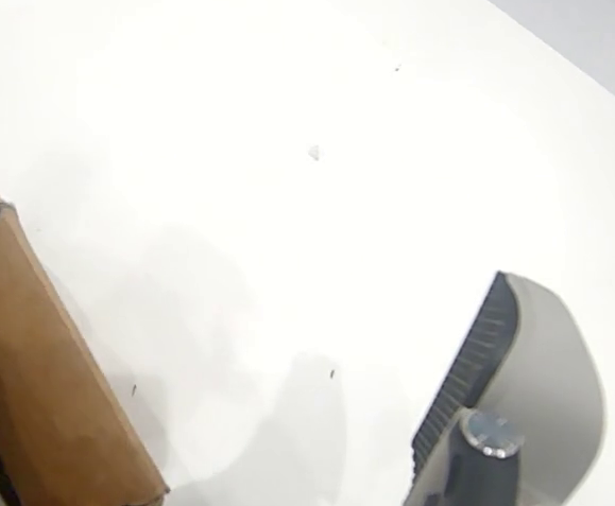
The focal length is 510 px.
What is the Euclidean distance between the spot at pixel (498, 477) and the spot at pixel (493, 175)? Measure in cm.
23.6 cm

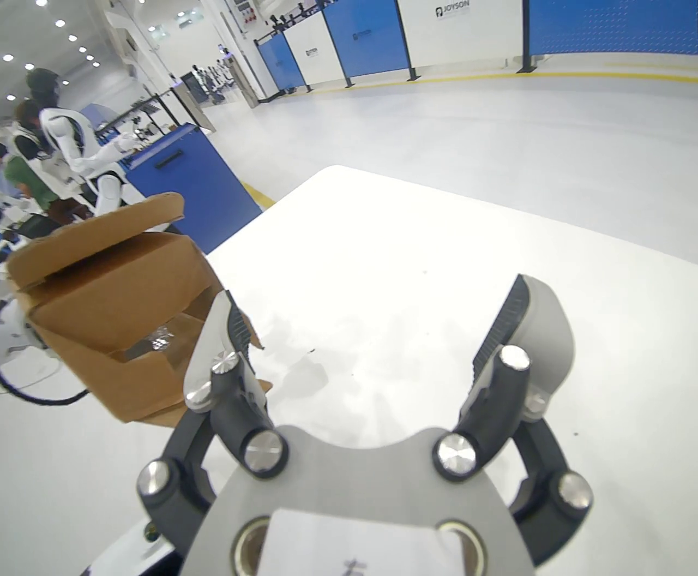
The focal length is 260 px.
What is the Euclidean distance between the carton near (104, 294) and the spot at pixel (357, 302)? Measure in cm.
32.9 cm

